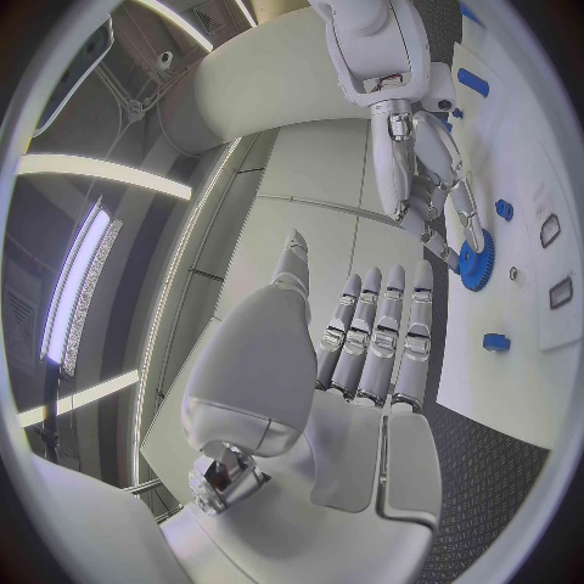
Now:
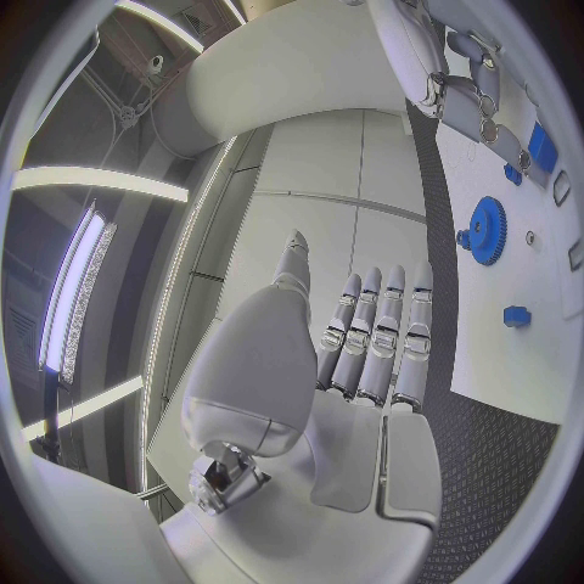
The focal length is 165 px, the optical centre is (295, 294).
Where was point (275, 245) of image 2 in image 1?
[276, 248]
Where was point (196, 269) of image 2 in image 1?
[196, 267]
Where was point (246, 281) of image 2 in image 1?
[246, 283]
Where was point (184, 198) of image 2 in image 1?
[187, 196]
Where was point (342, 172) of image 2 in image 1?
[344, 180]
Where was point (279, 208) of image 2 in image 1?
[281, 213]
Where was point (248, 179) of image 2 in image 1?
[252, 181]
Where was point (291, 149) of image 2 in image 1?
[295, 154]
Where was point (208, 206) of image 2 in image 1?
[210, 205]
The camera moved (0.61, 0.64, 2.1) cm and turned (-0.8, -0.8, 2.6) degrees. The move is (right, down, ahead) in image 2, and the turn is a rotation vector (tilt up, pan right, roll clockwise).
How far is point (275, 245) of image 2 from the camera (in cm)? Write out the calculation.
Same point in image 1: (276, 248)
Lens distortion: too large to triangulate
Depth ~ 109.5 cm
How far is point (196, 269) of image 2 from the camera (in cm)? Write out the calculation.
Same point in image 1: (196, 267)
Lens distortion: too large to triangulate
Depth ~ 190.6 cm
